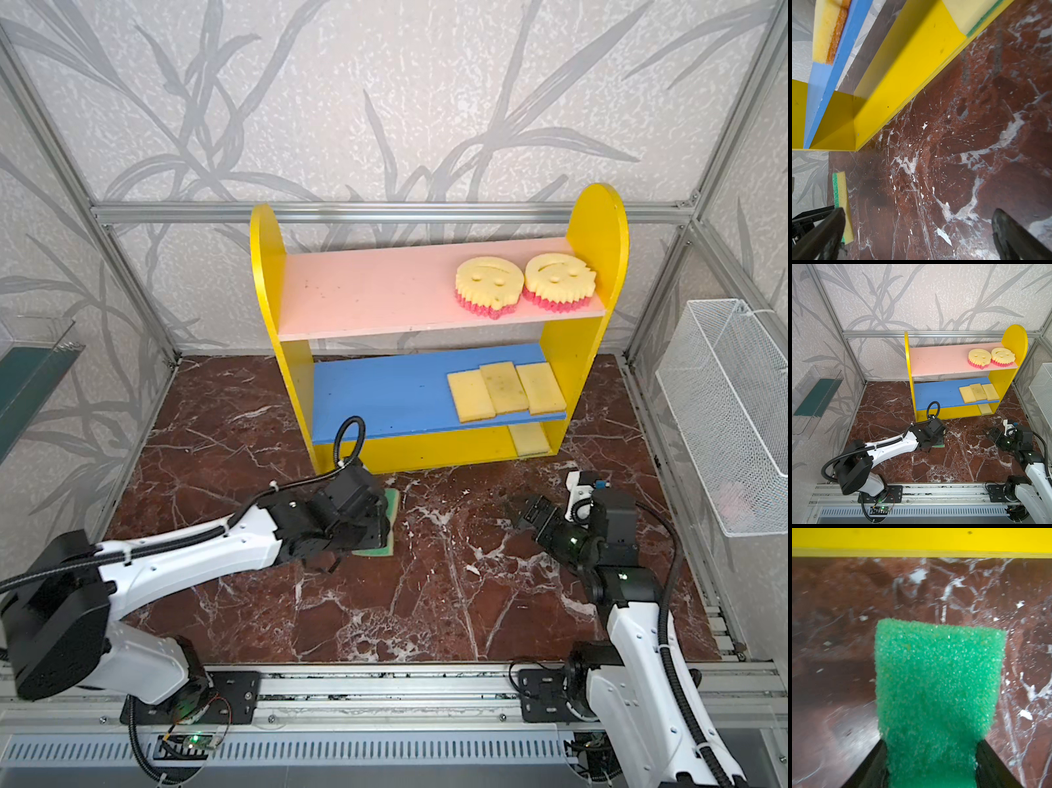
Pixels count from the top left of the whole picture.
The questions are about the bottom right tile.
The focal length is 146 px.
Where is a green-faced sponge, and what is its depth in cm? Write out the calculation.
Pixel: (939, 686)
Edge pixels: (876, 702), (995, 710)
Size in the image = √((995 - 876)² + (710 - 702)²) = 119 px
Actual size ≈ 6.4 cm
Depth = focal length × actual size / size in the image = 146 × 6.4 / 119 = 7.9 cm
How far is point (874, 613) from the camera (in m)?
0.159
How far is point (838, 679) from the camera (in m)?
0.149
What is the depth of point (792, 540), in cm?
12.7
